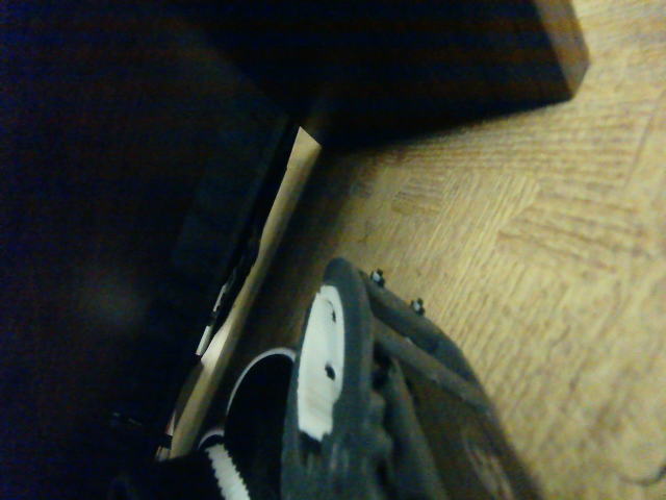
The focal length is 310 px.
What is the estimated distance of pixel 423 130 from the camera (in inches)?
5.27

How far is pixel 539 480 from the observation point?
5.1cm

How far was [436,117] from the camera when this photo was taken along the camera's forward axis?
0.121 metres

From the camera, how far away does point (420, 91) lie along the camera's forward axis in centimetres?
11.2

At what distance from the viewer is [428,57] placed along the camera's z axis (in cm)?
9.5

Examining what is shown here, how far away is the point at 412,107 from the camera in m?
0.125

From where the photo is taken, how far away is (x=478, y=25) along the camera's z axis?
75 millimetres
